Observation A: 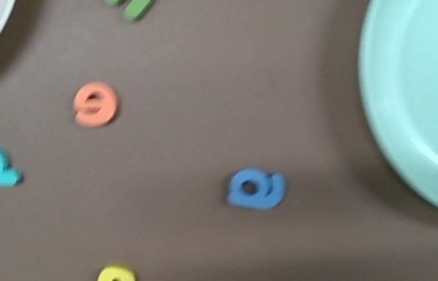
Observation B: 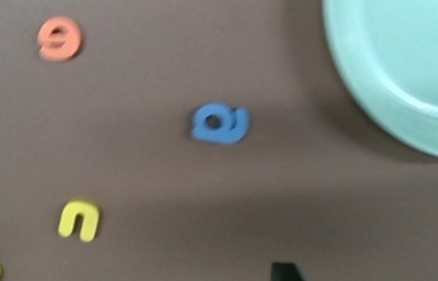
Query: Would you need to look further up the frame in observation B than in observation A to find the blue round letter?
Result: yes
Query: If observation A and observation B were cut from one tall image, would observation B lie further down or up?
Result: down
